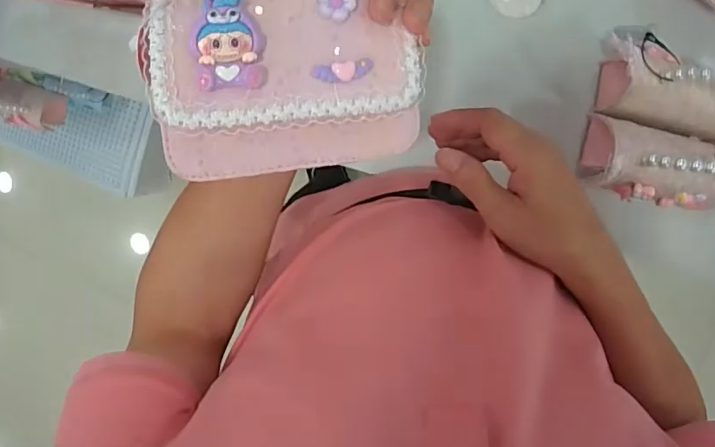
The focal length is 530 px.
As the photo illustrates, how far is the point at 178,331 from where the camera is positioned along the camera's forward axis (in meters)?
0.352

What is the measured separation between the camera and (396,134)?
0.982 ft

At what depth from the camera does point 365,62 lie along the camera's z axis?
27.2cm

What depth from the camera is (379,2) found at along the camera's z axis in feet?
0.865

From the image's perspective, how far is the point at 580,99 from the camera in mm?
496

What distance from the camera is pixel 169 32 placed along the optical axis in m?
0.247

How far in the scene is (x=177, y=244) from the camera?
360 millimetres

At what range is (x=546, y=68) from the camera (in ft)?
1.627

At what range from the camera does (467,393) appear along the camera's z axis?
9.57 inches
